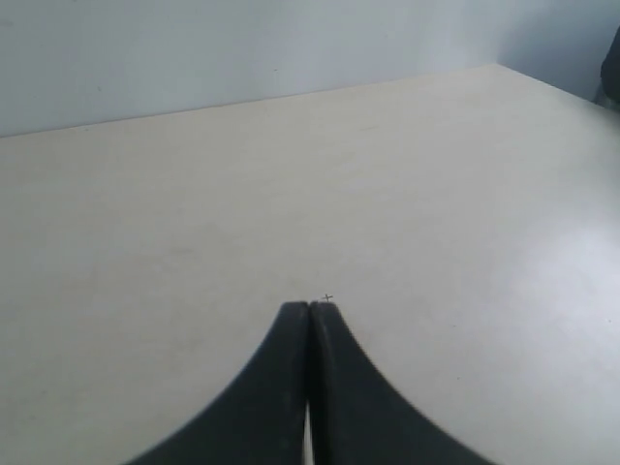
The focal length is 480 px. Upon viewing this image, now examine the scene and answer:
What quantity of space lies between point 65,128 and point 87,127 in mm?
25

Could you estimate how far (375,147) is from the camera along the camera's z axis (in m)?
0.630

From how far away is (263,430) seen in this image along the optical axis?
6.5 centimetres

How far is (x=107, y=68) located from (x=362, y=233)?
14.65 inches

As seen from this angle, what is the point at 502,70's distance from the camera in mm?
960

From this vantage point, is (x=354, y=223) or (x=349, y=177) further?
(x=349, y=177)

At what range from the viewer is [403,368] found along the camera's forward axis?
1.142 ft

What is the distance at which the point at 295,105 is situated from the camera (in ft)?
2.369

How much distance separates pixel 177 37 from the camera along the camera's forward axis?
0.608 metres

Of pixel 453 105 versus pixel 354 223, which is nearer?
pixel 354 223

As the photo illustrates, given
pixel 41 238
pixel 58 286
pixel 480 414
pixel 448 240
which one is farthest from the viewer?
pixel 448 240

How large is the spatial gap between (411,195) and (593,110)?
19.21 inches

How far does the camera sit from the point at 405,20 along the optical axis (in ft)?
2.609

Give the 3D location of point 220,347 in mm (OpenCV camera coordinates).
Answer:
(-64, 99, 347)

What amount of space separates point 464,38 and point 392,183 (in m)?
0.485

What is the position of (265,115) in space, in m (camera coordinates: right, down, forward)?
(-0.061, -0.136, 0.679)

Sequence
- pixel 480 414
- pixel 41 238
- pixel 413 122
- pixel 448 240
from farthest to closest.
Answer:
1. pixel 413 122
2. pixel 448 240
3. pixel 41 238
4. pixel 480 414

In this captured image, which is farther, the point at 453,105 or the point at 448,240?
the point at 453,105

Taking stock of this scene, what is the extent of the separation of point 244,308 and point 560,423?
0.237 m

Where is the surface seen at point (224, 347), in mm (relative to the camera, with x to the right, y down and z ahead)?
(-61, 99, 347)

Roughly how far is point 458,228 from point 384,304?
5.94 inches

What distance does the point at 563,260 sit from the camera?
0.472 meters

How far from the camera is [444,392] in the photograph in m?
0.335
